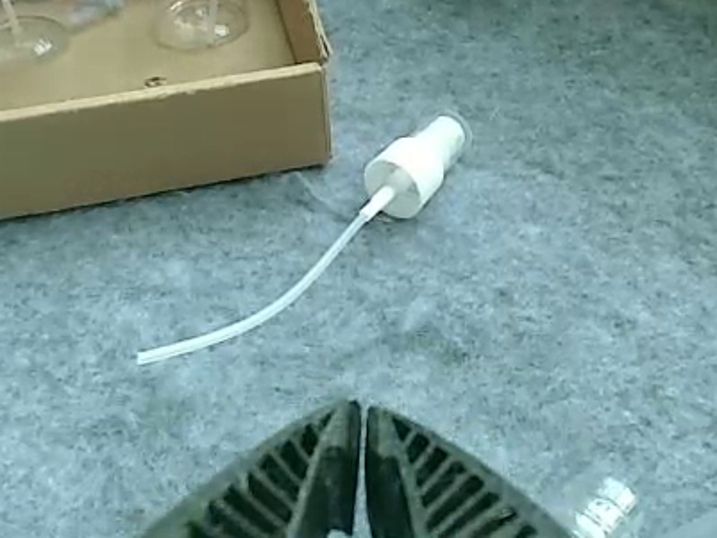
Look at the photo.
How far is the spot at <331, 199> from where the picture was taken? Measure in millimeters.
281mm.
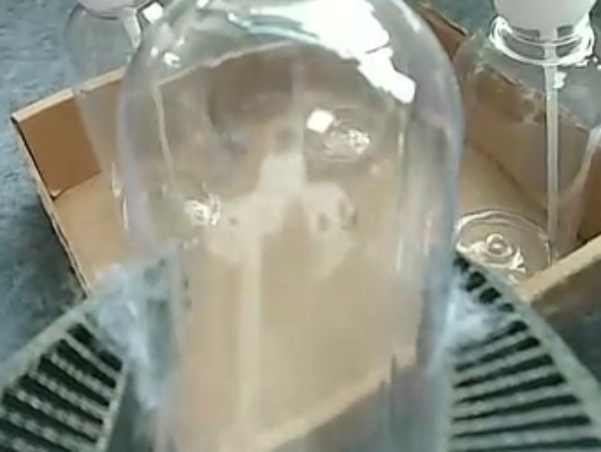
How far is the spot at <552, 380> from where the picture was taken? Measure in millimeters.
100mm.
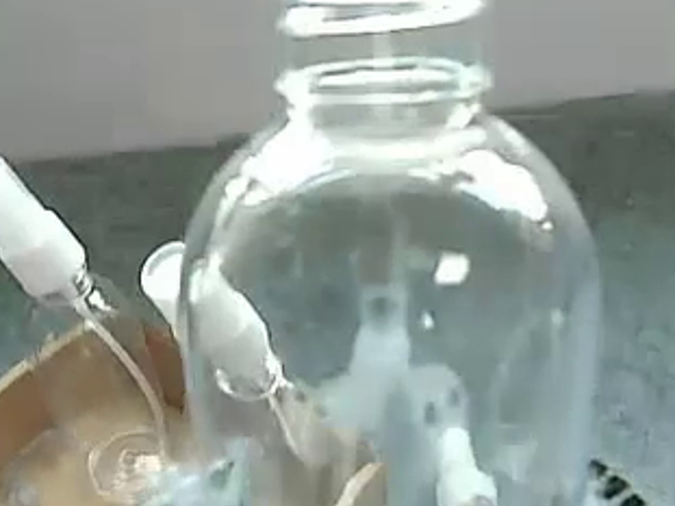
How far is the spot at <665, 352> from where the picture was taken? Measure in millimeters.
382mm.
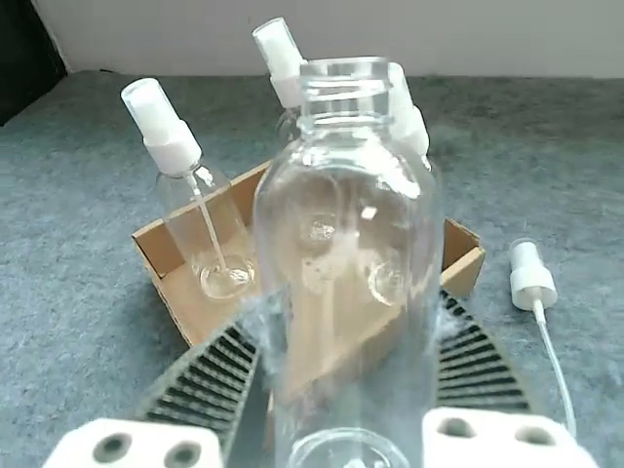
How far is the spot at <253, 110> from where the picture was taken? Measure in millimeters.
444mm.
